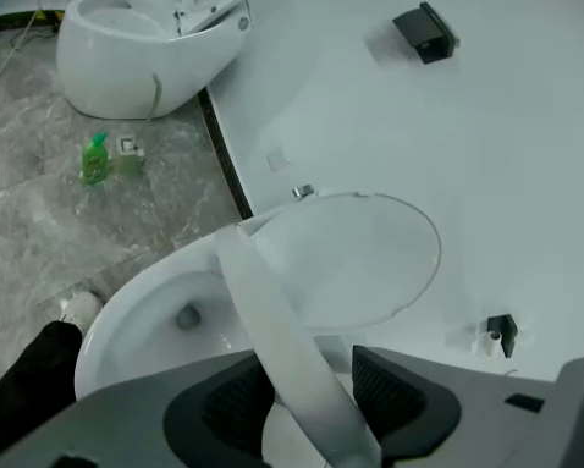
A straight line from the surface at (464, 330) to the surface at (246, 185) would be 119.4 cm long.
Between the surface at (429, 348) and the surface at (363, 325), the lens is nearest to the surface at (363, 325).
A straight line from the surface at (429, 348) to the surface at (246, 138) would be 130.1 cm long.
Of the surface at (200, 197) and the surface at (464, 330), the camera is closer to the surface at (464, 330).
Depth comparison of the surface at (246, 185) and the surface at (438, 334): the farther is the surface at (246, 185).
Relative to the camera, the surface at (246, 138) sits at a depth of 85.1 cm.
